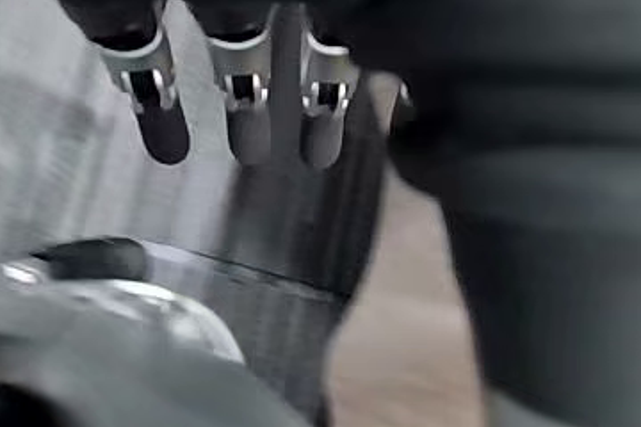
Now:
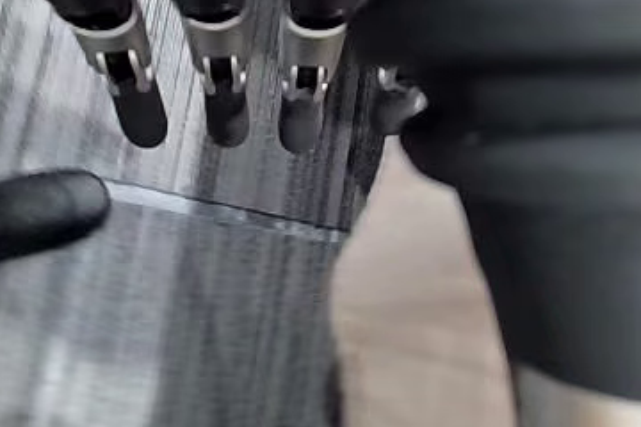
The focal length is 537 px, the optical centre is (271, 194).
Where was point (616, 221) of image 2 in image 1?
on the gripper
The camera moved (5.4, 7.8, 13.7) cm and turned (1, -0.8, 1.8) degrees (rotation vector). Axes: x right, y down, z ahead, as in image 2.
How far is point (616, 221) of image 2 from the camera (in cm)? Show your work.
Match in image 1: it moves with the camera, so can't triangulate
Depth ≈ 5.8 cm
